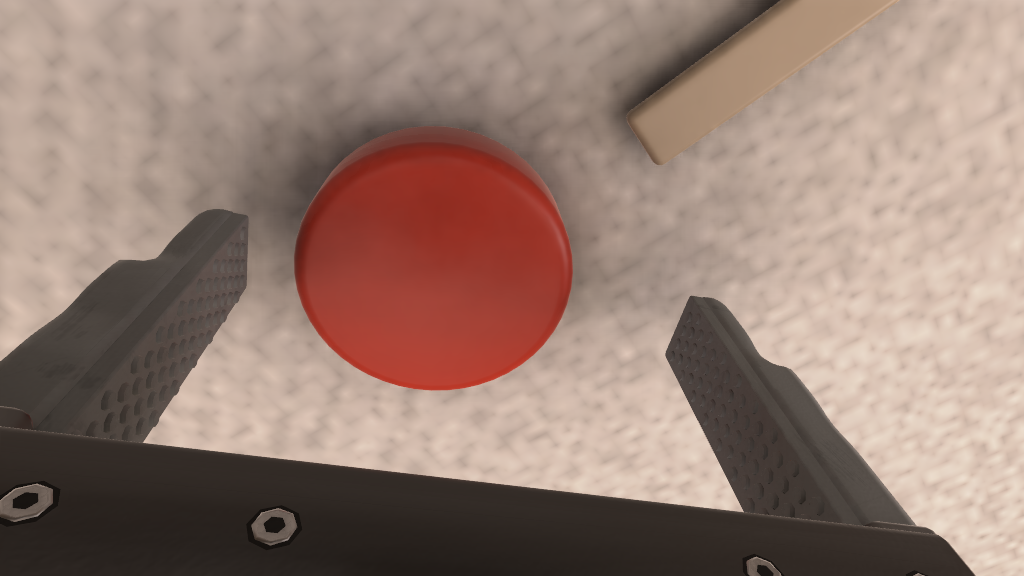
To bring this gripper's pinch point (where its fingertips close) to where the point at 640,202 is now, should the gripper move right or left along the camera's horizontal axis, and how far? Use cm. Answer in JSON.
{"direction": "right", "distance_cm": 4.4}

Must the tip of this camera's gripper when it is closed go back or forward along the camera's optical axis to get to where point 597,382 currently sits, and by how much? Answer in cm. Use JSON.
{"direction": "forward", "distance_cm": 3.9}

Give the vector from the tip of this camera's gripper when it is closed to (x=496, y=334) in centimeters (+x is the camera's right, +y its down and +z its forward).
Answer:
(0.5, 1.2, 0.4)

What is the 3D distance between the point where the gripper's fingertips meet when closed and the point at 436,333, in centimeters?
1.5

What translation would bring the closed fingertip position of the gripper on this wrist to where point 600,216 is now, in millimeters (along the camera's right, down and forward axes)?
(34, -20, 11)

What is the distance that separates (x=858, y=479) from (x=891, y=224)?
9.8 centimetres

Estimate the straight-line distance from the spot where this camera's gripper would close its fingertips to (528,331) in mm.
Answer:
18

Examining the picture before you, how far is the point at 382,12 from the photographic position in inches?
5.34

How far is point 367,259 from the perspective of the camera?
143 millimetres

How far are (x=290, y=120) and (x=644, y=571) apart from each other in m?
0.129

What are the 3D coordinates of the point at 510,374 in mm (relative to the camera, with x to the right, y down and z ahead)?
(0, 27, 187)

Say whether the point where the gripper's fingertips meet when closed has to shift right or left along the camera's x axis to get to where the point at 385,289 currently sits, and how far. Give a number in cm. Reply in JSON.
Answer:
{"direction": "left", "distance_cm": 2.2}

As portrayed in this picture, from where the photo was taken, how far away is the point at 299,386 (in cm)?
18.4

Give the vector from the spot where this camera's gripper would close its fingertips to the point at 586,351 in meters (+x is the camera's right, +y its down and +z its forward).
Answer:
(0.033, 0.019, 0.033)

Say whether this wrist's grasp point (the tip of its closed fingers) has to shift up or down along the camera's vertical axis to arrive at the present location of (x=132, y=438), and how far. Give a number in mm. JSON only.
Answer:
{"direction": "down", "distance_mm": 23}

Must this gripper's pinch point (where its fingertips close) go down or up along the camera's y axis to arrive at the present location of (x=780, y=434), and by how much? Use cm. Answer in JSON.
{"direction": "down", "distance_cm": 2.7}

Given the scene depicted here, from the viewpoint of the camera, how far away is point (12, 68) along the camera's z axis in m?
0.136

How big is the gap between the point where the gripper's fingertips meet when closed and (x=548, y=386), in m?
0.054

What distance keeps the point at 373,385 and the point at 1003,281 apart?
197mm

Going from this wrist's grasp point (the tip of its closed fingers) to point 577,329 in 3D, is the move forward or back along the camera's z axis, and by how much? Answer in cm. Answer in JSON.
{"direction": "forward", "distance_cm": 2.8}
